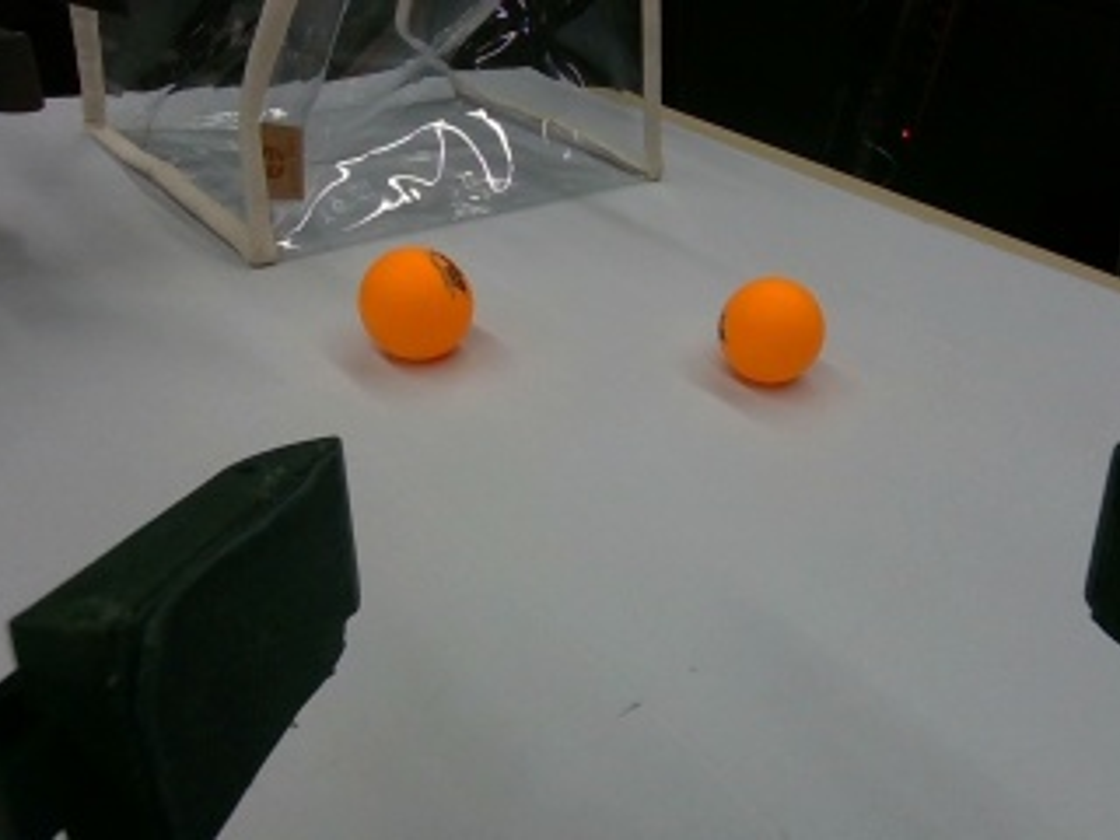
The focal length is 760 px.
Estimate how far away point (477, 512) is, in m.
0.221
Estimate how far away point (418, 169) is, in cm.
43.8
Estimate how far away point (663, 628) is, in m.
0.196
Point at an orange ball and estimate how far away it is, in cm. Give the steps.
Pixel: (414, 288)
Edge pixels: (358, 304), (474, 304)
Span in pixels = 474 − 358 = 116 px
Real span ≈ 3.9 cm
Distance from the camera = focal length × real span / span in pixels = 760 × 3.9 / 116 = 25.6 cm
